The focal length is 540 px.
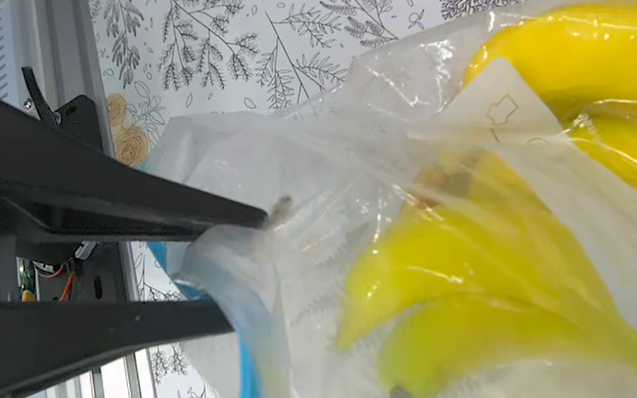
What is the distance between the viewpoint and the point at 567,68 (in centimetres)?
24.6

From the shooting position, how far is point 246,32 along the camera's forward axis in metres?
0.383

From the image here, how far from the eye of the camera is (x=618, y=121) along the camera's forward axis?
246 mm

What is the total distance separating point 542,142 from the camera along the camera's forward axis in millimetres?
249

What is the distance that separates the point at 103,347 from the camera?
109 millimetres

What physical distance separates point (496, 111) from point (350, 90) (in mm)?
98

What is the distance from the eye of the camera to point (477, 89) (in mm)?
264

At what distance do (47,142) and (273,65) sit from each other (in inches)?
10.72

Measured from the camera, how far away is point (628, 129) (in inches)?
9.51

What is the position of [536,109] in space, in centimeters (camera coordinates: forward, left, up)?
(25.0, -9.1, 3.6)

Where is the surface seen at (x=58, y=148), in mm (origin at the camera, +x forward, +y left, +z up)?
(108, 55, 10)

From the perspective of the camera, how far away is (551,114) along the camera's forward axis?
9.80 inches

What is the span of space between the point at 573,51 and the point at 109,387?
1.026 feet

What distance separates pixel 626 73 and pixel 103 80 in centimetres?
34.8

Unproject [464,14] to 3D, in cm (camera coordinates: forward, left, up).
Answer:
(33.3, -8.1, 10.0)

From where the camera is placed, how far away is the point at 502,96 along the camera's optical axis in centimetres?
25.6
